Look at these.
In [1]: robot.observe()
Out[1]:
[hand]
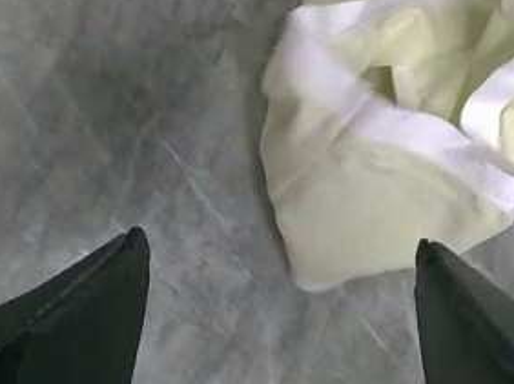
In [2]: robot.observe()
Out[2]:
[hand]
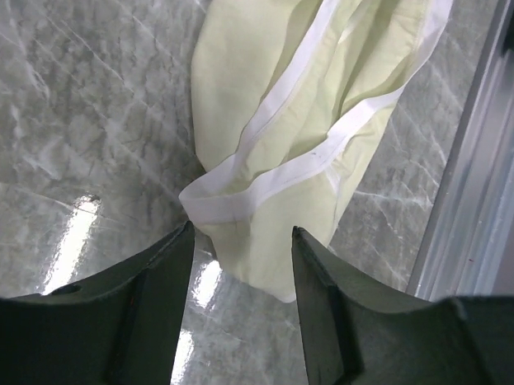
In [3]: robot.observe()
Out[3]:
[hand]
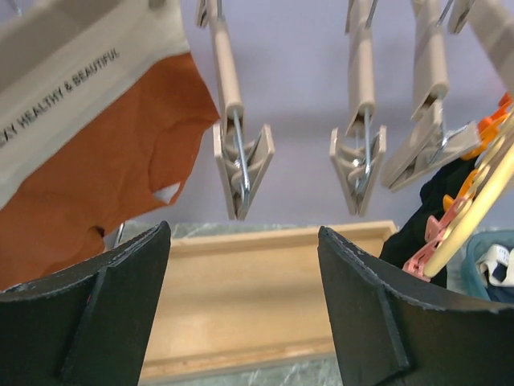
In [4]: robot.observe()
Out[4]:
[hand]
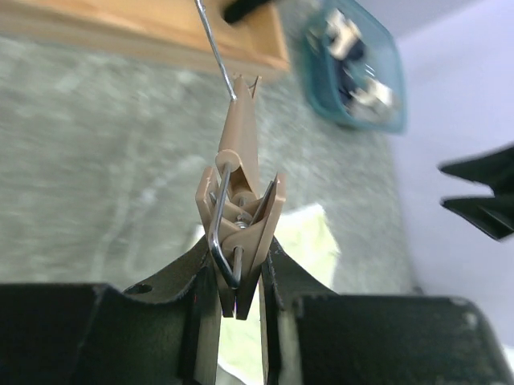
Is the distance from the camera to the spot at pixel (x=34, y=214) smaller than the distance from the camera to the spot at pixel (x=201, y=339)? No.
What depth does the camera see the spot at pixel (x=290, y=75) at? 57.4cm.
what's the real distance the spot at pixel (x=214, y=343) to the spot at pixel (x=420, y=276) 92.8cm.
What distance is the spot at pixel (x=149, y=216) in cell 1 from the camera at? 26.4cm.
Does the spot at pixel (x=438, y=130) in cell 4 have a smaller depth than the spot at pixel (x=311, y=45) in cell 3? No.
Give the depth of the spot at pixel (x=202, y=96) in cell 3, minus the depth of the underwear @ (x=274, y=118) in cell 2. 18.6cm.
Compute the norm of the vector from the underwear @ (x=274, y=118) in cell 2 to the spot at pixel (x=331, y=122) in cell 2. 4.7cm.
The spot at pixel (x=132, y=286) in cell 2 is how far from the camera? 7.9cm.
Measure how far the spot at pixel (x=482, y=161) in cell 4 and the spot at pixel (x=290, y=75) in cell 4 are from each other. 33.9cm.
